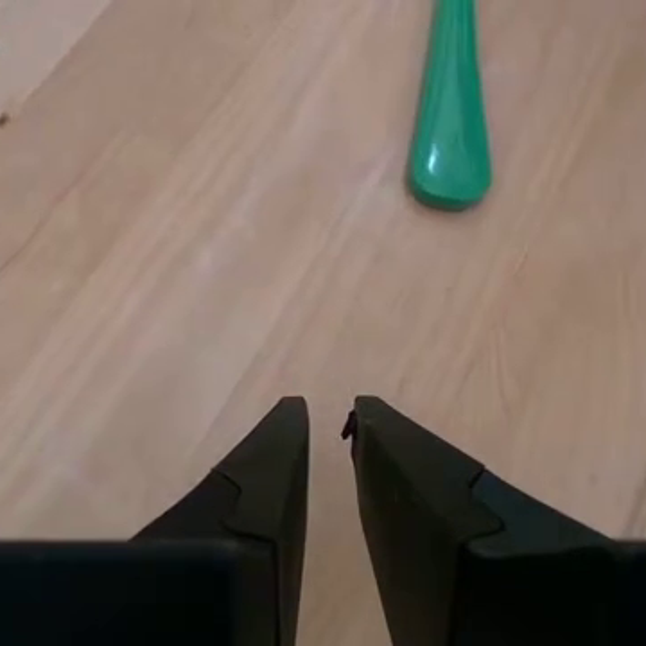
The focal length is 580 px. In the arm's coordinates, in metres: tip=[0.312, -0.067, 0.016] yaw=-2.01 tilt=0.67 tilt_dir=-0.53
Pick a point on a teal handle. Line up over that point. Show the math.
Teal handle: pixel (447, 169)
Going straight down, the gripper lands at: (310, 448)
Gap right in the picture ≈ 0.038 m
Gap up in the picture ≈ 0.074 m
Picture right, in the arm's axes = (cos(yaw), sin(yaw)) = (cos(-2.01), sin(-2.01)) = (-0.425, -0.905)
Picture up, in the arm's axes = (-sin(yaw), cos(yaw)) = (0.905, -0.425)
Move = gap right × picture right + gap up × picture up = 0.038 × (-0.425, -0.905) + 0.074 × (0.905, -0.425) = (0.051, -0.066) m
Goal = tip + move = (0.312, -0.067) + (0.051, -0.066) = (0.363, -0.133) m
Distance to move = √(0.051² + (-0.066)²) = 0.083 m
Already lined up (within 0.02 m)? 0.083 ≥ 0.02, so no
